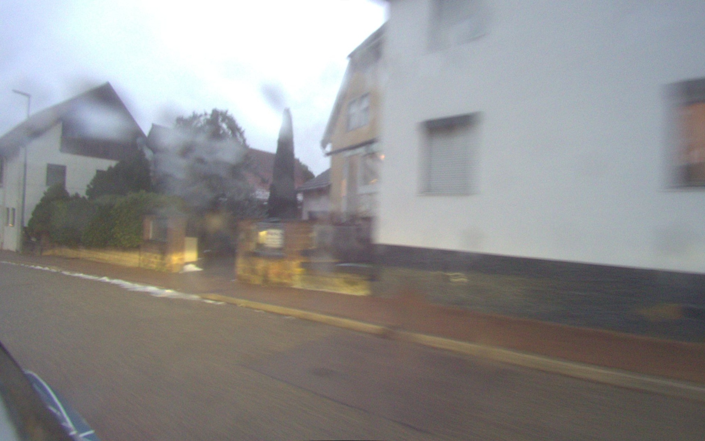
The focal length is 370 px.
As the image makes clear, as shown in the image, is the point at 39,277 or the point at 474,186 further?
the point at 39,277

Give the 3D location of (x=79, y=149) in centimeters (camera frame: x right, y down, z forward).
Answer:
(-1646, -421, 2257)

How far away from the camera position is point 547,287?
17.2ft

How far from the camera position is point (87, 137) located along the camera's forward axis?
26.5 m

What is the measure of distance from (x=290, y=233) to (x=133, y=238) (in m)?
7.16

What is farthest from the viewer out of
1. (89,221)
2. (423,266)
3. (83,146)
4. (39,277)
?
(83,146)

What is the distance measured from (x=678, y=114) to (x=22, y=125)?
42998 millimetres

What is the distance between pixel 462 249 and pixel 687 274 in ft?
8.99

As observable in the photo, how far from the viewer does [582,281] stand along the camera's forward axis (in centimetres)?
498

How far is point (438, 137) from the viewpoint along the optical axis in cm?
644

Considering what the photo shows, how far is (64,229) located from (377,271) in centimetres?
1639

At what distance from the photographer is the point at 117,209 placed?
13377mm

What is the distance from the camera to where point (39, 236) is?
57.7ft

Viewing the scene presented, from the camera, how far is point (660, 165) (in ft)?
14.8

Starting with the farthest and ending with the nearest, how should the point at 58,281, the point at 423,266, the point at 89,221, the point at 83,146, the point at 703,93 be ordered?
the point at 83,146 > the point at 89,221 > the point at 58,281 > the point at 423,266 > the point at 703,93

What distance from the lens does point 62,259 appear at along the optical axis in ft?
52.4

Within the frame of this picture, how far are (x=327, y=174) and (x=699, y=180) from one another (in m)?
16.8

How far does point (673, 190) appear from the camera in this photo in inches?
174

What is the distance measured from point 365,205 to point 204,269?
599 centimetres

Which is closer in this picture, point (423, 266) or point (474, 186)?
point (474, 186)

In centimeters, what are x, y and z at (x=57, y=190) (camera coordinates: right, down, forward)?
(-1437, -136, 1817)

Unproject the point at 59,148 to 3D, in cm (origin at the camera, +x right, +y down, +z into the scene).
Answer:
(-1709, -409, 2179)

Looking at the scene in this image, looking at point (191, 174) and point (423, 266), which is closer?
point (423, 266)
